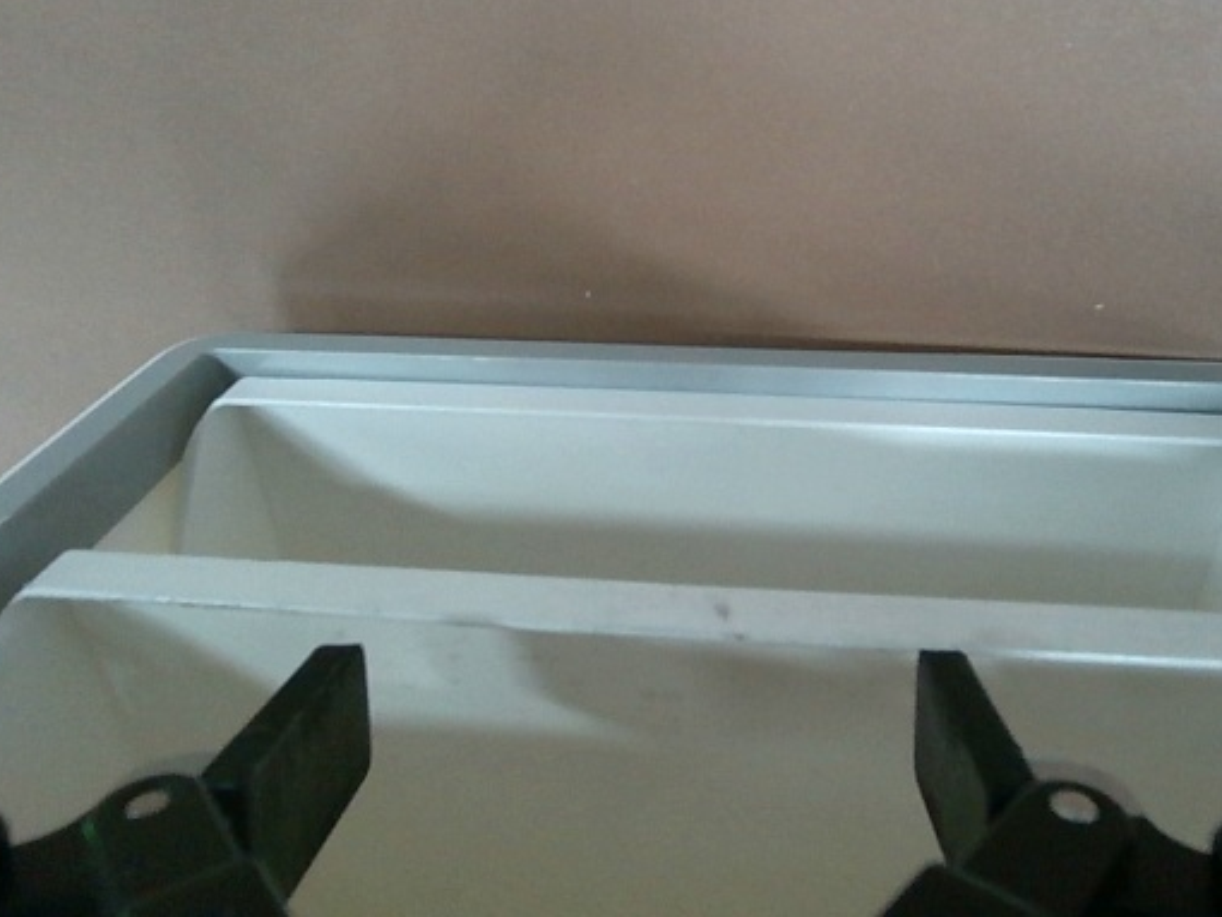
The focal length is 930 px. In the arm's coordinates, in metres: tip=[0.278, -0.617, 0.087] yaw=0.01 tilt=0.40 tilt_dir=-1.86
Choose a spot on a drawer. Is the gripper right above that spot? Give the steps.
Drawer: at (721, 606)
Spot straight below the gripper: (643, 702)
Gap right in the picture ≈ 0.014 m
Gap up in the picture ≈ 0.020 m
Picture right, in the arm's axes = (cos(yaw), sin(yaw)) = (cos(0.01), sin(0.01)) = (1.000, 0.010)
Picture up, in the arm's axes = (-sin(yaw), cos(yaw)) = (-0.010, 1.000)
Move = gap right × picture right + gap up × picture up = 0.014 × (1.000, 0.010) + 0.020 × (-0.010, 1.000) = (0.014, 0.020) m
New position = tip + move = (0.278, -0.617) + (0.014, 0.020) = (0.292, -0.597) m
Length of the move = √(0.014² + 0.020²) = 0.024 m
Lined up (within 0.02 m)? 0.024 ≥ 0.02, so no
